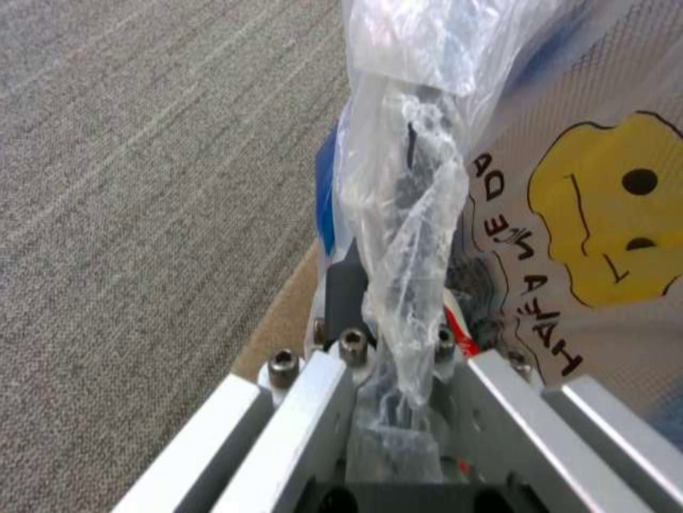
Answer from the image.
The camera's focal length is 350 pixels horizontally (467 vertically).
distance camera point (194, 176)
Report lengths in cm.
Its depth is about 47.0 centimeters.
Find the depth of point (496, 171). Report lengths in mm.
Roughly 219 millimeters from the viewpoint.
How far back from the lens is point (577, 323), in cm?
About 21.8 centimeters from the camera.
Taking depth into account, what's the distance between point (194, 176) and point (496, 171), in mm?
393 millimeters
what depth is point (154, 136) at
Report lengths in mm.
The depth is 479 millimeters.
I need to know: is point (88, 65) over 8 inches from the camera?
yes
